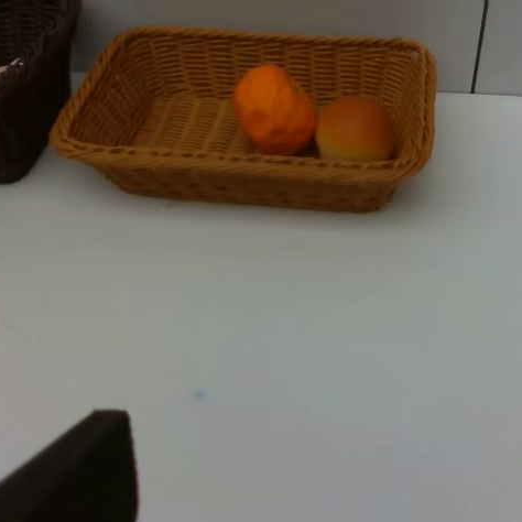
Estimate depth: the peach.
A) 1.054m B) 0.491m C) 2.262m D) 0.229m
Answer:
B) 0.491m
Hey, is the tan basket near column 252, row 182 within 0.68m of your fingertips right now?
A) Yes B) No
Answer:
A) Yes
